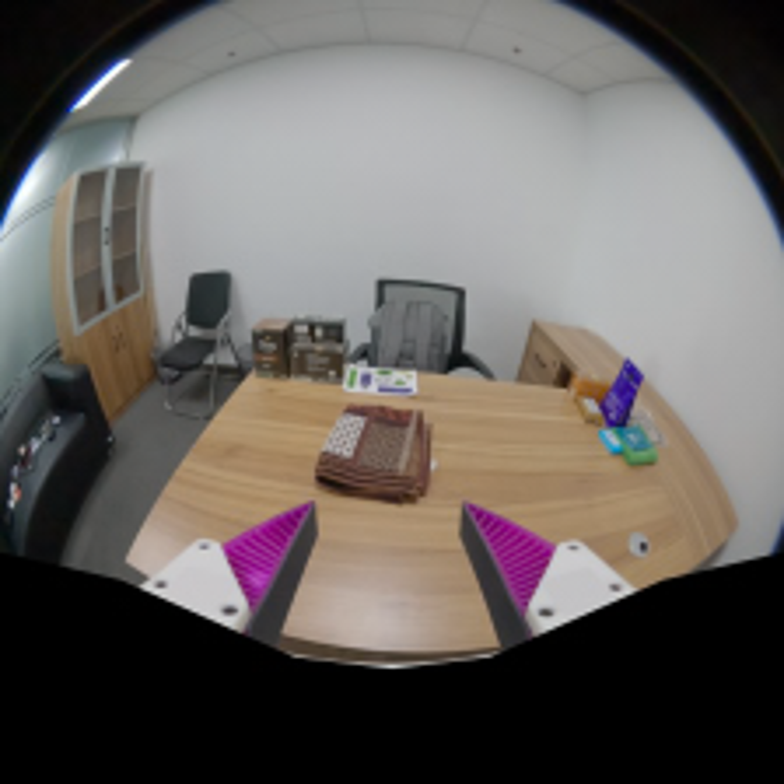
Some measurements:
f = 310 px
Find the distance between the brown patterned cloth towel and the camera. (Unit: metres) 0.541
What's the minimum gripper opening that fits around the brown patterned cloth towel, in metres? 0.202
